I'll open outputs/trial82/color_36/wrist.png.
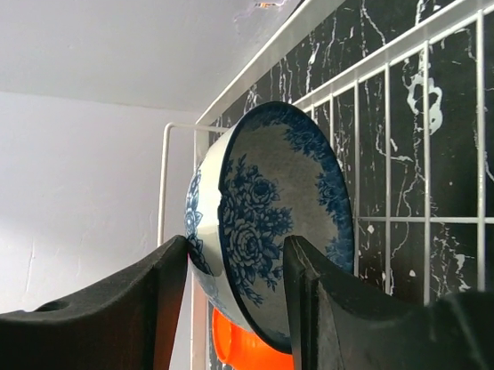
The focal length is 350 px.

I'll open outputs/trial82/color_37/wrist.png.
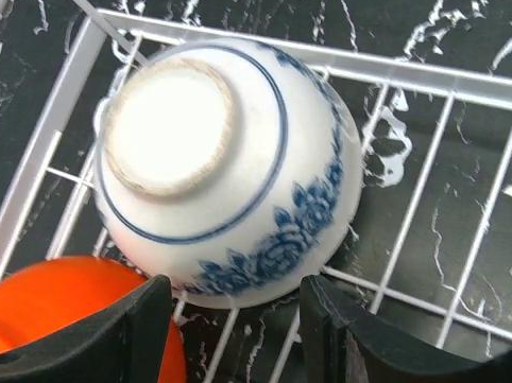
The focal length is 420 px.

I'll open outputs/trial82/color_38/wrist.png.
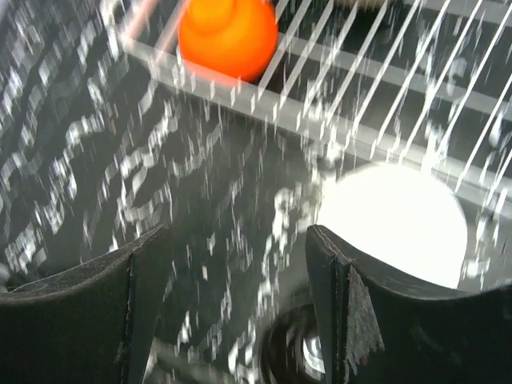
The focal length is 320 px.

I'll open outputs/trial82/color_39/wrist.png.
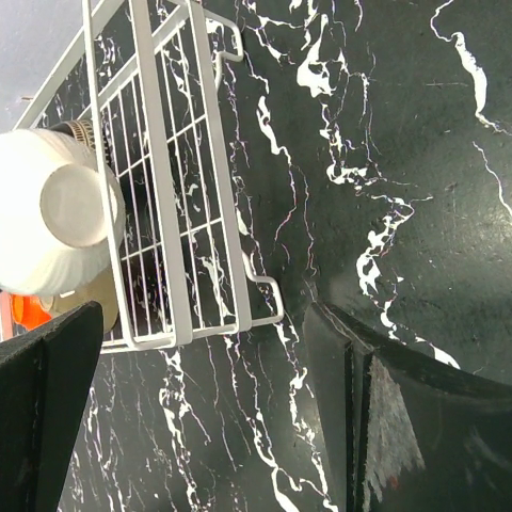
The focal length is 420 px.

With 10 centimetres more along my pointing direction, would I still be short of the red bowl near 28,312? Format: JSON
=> {"value": true}
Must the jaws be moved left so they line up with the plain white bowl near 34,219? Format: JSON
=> {"value": true}
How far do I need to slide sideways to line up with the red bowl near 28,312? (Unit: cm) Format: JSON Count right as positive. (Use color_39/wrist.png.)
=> {"right_cm": -22.5}
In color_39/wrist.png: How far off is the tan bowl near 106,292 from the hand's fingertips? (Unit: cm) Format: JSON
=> {"value_cm": 31.2}
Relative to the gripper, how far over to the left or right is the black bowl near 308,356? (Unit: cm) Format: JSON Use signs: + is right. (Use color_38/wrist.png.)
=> {"right_cm": 6.1}
